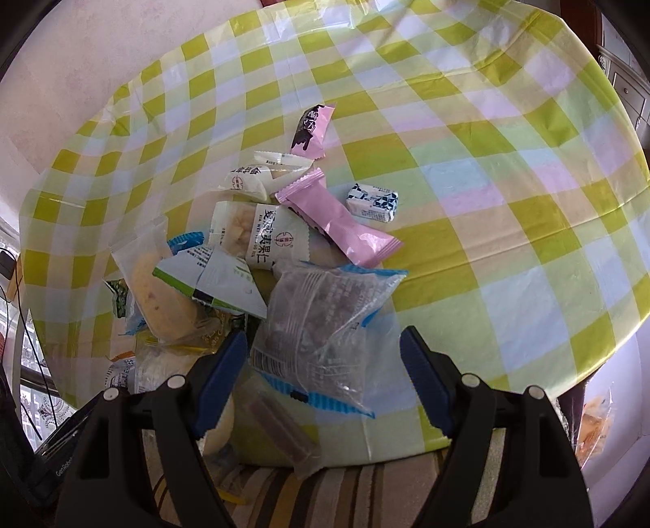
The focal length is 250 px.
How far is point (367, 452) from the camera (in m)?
0.11
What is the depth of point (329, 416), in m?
0.12
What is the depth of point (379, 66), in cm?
27.3
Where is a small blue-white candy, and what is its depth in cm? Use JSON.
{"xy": [372, 202], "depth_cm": 16.3}
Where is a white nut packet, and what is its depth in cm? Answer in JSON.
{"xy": [264, 236], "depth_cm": 17.6}
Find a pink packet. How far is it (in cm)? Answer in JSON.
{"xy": [337, 219], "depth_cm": 15.2}
